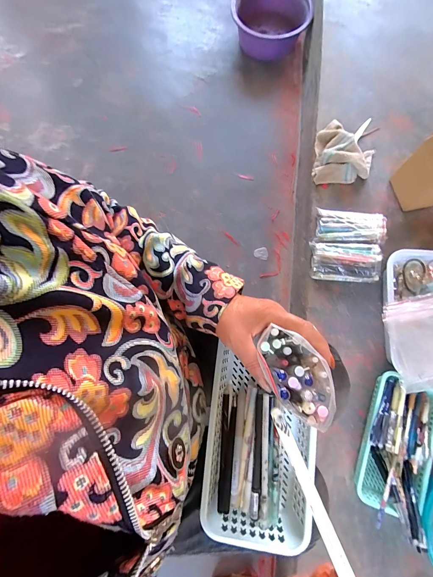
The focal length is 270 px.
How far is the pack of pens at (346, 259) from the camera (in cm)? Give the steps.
Edges: (310, 260), (381, 264)
Physical span ≈ 17.3 cm
Span in the image = sqrt((381 - 310)^2 + (264 - 260)^2) = 71 px
Depth = focal length * physical span / span in the image = 270 * 17.3 / 71 = 65.8 cm
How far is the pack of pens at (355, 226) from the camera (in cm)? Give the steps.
Edges: (316, 225), (386, 229)
Physical span ≈ 17.6 cm
Span in the image = sqrt((386 - 316)^2 + (229 - 225)^2) = 70 px
Depth = focal length * physical span / span in the image = 270 * 17.6 / 70 = 67.9 cm
